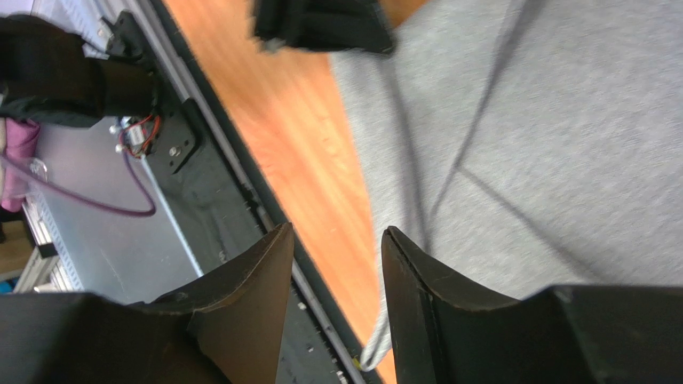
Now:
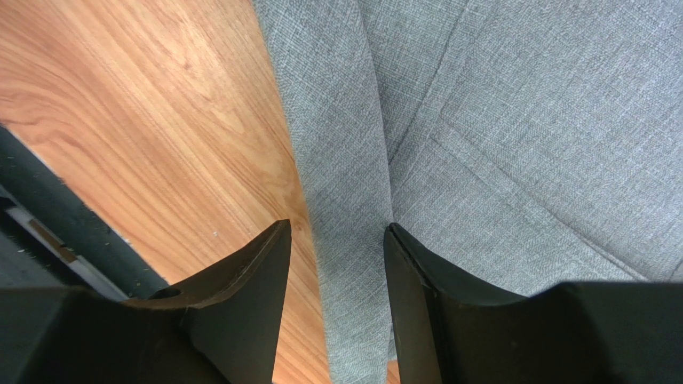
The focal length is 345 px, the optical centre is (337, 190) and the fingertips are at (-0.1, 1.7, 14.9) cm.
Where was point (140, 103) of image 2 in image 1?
[306, 157]
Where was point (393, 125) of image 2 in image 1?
[423, 174]
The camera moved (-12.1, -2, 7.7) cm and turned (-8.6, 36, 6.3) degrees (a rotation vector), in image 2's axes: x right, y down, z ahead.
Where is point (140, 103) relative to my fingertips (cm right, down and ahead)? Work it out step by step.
In image 1: (306, 157)
Lens distortion: small
Without the rotation = (306, 157) rotated by (8.6, -36, -6.3) degrees = (21, 102)
Disparity in x = 21 − 140 = -119 px
Pixels from centre = 21 − 337 = -316 px
Depth = (focal length × move right − pixels from centre × move ahead) ÷ disparity = (345 × (-12.1) − (-316) × 7.7) ÷ (-119) = (-4174.5 − (-2433.2)) ÷ (-119) = -1741.3 ÷ (-119) = 14.6 cm
Right of the camera = (x − centre x) × depth ÷ focal length = (140 − 337) × 14.6 ÷ 345 = -8.3 cm
Down from the camera = (y − centre y) × depth ÷ focal length = (103 − 190) × 14.6 ÷ 345 = -3.7 cm
From the fingertips = (right, down, depth) − fingertips = (-8.3, -3.7, 14.6) − (-0.1, 1.7, 14.9) = (-8.2, -5.4, -0.3) cm
Would the fingertips close on that exact spot? no
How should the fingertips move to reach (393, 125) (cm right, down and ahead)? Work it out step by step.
In image 1: (423, 174)
Lens distortion: small
Without the rotation = (423, 174) rotated by (8.6, -36, -6.3) degrees = (191, 120)
Disparity in x = 191 − 393 = -202 px
Pixels from centre = 191 − 337 = -146 px
Depth = (focal length × move right − pixels from centre × move ahead) ÷ disparity = (345 × (-12.1) − (-146) × 7.7) ÷ (-202) = (-4174.5 − (-1124.2)) ÷ (-202) = -3050.3 ÷ (-202) = 15.1 cm
Right of the camera = (x − centre x) × depth ÷ focal length = (393 − 337) × 15.1 ÷ 345 = 2.5 cm
Down from the camera = (y − centre y) × depth ÷ focal length = (125 − 190) × 15.1 ÷ 345 = -2.8 cm
From the fingertips = (right, down, depth) − fingertips = (2.5, -2.8, 15.1) − (-0.1, 1.7, 14.9) = (2.6, -4.5, 0.2) cm
Would the fingertips close on that exact spot? no
